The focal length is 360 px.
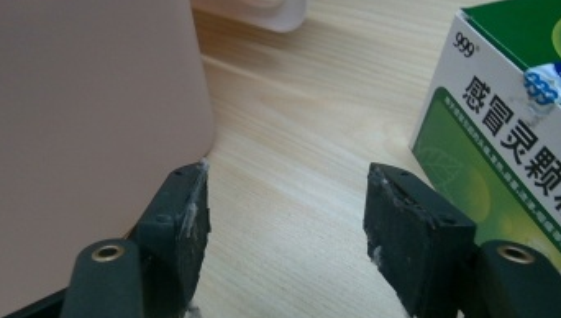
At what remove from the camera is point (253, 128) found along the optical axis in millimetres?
207

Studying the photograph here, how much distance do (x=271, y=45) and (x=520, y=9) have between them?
0.159m

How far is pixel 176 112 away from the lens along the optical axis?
159 mm

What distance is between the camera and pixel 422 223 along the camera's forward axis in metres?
0.074

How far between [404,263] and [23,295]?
0.132m

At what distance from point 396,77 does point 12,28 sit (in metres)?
0.203

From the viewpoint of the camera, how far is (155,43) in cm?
13.3

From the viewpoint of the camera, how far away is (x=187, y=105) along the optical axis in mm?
164

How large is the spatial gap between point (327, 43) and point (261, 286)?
0.588ft

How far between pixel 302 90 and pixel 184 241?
0.167 metres

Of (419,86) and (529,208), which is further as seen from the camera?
(419,86)

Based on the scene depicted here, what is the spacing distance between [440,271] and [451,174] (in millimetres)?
97

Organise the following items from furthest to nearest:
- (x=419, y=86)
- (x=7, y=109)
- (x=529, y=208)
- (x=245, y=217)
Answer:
(x=419, y=86)
(x=245, y=217)
(x=529, y=208)
(x=7, y=109)

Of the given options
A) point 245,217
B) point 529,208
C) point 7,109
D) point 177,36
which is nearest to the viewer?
point 7,109

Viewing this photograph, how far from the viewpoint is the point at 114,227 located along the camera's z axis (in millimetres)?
155

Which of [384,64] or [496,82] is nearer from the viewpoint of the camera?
[496,82]

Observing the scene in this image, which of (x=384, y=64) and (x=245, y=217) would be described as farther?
(x=384, y=64)

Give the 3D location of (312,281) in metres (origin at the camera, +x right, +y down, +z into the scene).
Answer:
(0.013, 0.051, 0.150)

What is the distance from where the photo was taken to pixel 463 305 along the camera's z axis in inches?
2.85

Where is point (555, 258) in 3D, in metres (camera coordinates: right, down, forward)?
(0.084, 0.031, 0.115)

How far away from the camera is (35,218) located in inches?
4.70

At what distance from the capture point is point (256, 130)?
0.206m

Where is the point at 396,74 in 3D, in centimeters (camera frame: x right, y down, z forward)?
(7.3, -5.4, 23.3)
